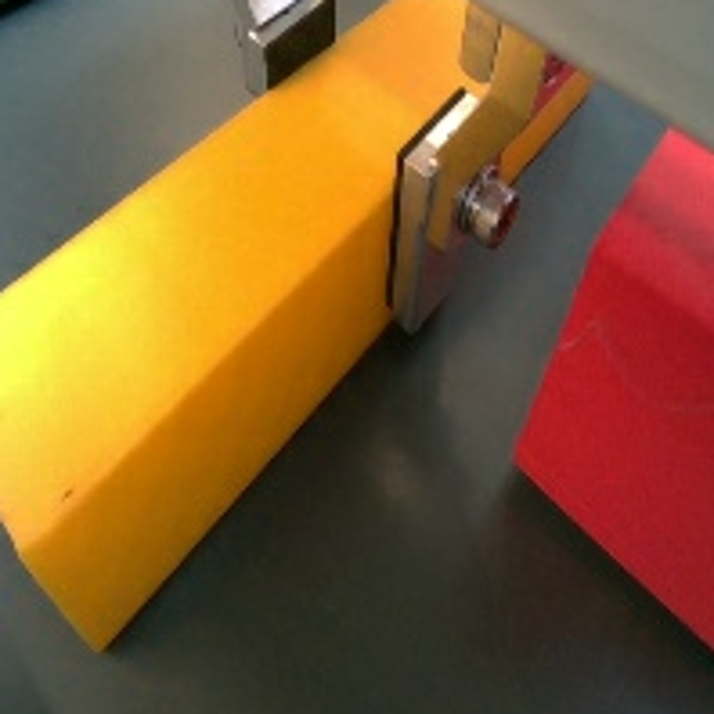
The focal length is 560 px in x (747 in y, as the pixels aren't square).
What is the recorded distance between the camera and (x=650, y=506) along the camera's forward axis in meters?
0.104

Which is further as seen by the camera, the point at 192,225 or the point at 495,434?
the point at 495,434

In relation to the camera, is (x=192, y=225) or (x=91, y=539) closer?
(x=91, y=539)

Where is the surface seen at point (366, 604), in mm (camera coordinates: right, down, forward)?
(2, 37, 114)

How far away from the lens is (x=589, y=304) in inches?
3.62

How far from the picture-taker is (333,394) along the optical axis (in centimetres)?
13.6

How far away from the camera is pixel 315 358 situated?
4.67 inches

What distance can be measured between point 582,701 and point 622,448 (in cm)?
3.7

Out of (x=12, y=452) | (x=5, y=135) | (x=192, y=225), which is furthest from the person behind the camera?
(x=5, y=135)

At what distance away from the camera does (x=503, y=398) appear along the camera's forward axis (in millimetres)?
139

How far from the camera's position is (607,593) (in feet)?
0.386

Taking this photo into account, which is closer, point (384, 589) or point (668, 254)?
point (668, 254)

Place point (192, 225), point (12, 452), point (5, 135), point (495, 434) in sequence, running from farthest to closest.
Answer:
point (5, 135), point (495, 434), point (192, 225), point (12, 452)

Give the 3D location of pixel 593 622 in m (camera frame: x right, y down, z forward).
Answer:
(0.047, 0.040, 0.115)

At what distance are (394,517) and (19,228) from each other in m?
0.124

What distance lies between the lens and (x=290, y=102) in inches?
4.97

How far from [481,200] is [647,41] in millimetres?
58

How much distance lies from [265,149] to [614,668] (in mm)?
105

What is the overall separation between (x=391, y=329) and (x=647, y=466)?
2.58 inches

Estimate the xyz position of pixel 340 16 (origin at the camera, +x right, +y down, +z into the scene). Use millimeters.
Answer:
(-6, -100, 218)

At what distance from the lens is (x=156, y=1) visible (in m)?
0.217

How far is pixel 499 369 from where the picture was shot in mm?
143

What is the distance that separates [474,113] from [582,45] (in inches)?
2.05
